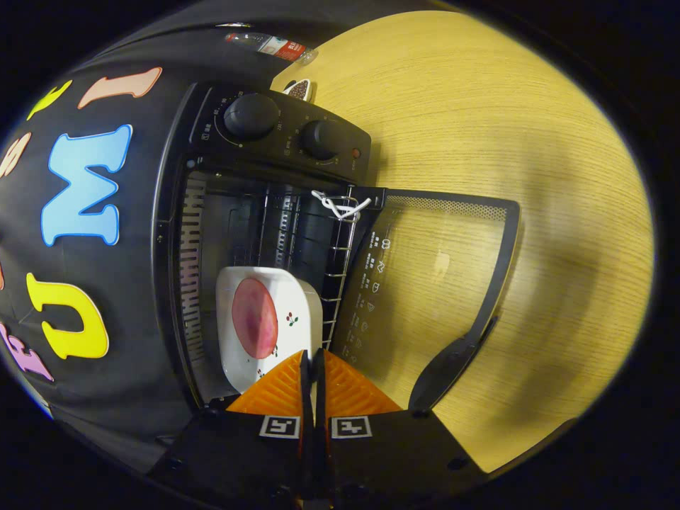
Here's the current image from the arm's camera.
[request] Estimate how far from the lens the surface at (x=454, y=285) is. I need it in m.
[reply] 0.172 m
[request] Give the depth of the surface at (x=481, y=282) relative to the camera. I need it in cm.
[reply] 15.6 cm
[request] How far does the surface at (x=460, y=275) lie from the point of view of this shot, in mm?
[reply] 168 mm
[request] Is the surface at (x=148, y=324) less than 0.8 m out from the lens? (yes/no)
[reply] yes
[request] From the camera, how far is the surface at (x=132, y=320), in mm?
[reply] 427 mm
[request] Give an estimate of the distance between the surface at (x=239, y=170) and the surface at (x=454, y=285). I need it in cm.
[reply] 18.9 cm
